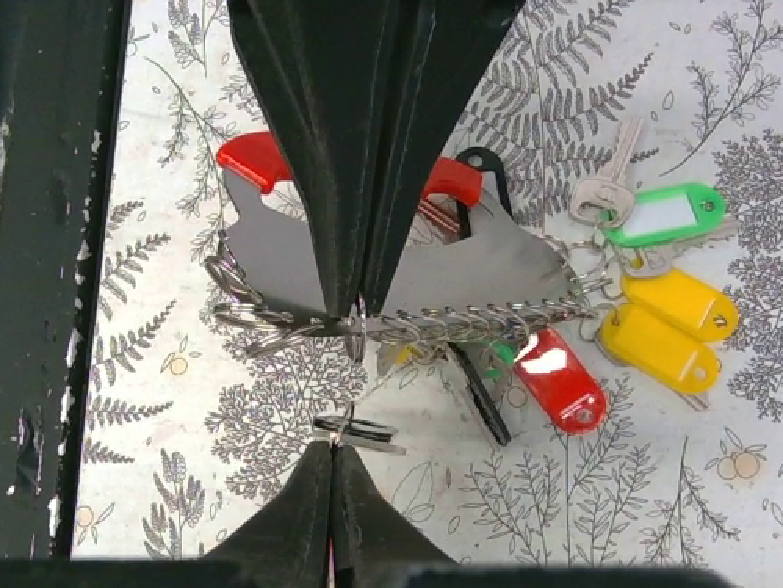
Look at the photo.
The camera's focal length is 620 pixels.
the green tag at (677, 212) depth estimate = 0.249 metres.
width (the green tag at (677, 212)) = 0.022 metres.
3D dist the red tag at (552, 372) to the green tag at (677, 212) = 0.089 metres.
